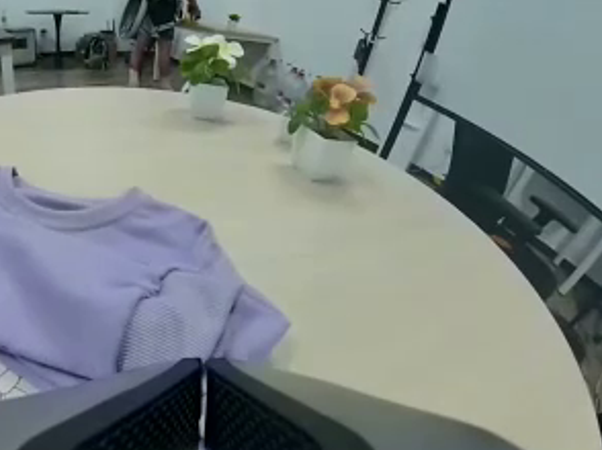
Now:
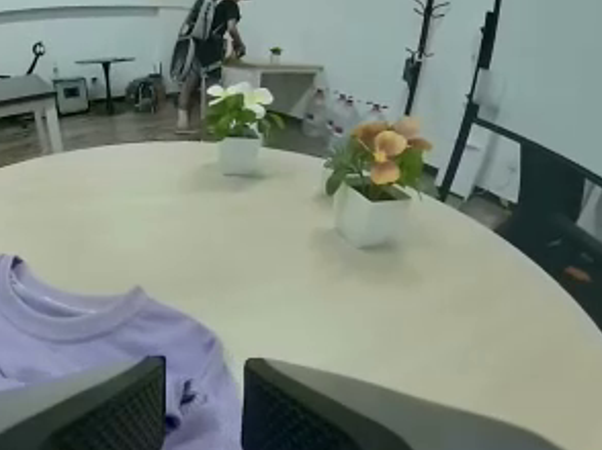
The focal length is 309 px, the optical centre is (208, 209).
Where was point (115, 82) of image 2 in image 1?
[66, 36]
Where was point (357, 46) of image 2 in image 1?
[313, 21]
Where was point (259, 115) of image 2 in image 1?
[230, 66]
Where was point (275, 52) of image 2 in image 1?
[233, 18]
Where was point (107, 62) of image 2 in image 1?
[59, 14]
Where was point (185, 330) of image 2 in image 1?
[179, 218]
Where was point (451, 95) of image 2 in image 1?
[397, 74]
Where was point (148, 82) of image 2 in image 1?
[100, 38]
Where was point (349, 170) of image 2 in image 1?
[307, 115]
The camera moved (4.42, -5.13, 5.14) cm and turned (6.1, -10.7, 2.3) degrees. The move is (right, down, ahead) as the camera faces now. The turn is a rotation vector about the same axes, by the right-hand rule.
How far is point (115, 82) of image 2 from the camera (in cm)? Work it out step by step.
Same point in image 1: (66, 36)
Lens distortion: too large to triangulate
Depth by eye ≈ 441.8 cm
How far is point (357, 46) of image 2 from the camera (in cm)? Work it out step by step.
Same point in image 1: (313, 21)
Lens distortion: too large to triangulate
Depth by eye ≈ 265.5 cm
